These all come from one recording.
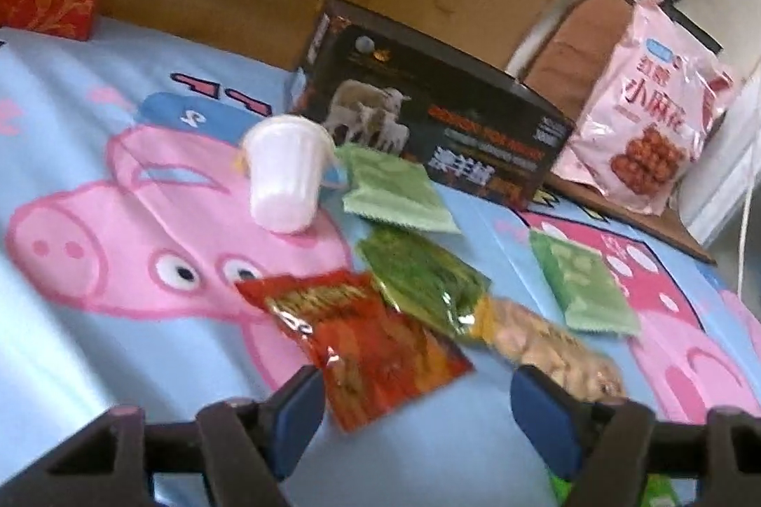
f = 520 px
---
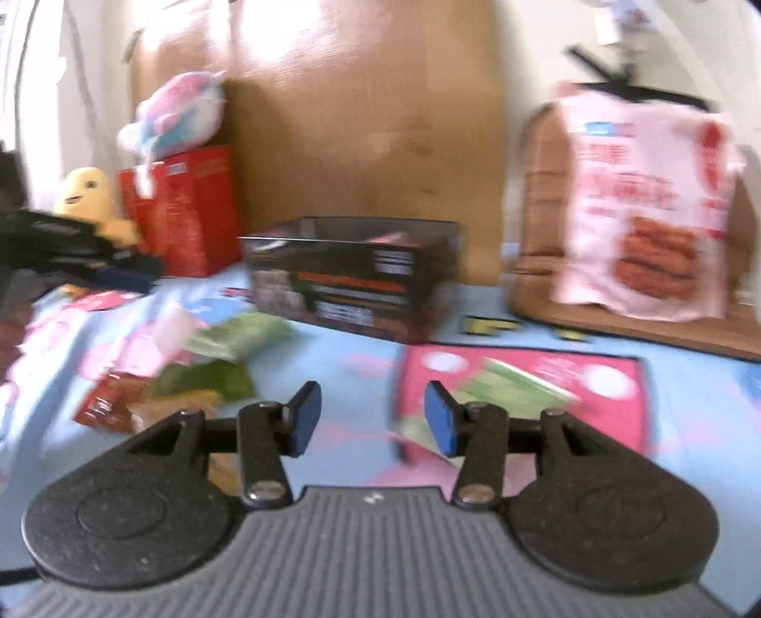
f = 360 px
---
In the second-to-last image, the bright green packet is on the right.
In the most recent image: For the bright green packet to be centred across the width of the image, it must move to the right.
